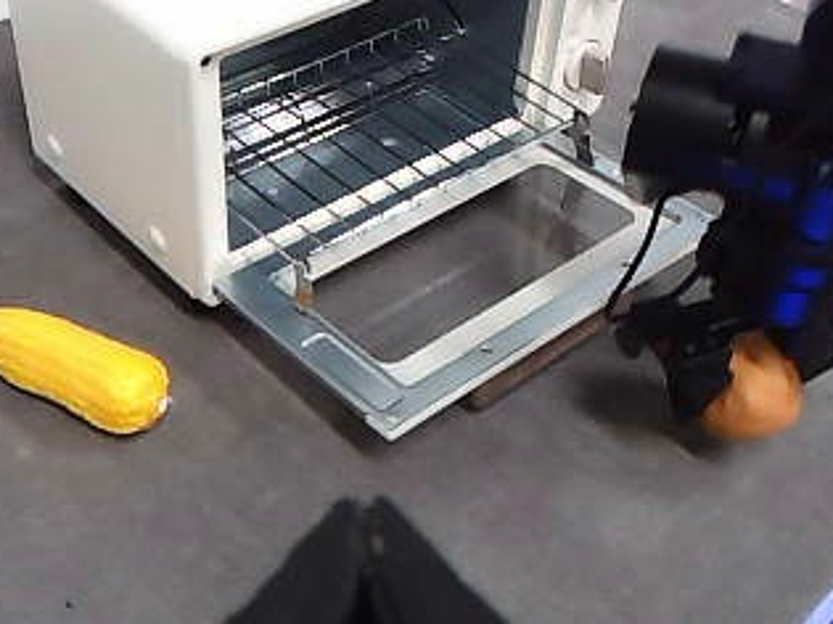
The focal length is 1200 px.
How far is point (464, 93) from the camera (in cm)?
89.4
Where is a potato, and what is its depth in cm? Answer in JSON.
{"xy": [754, 397], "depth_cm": 62.1}
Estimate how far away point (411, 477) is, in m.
0.652
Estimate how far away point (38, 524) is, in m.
0.622
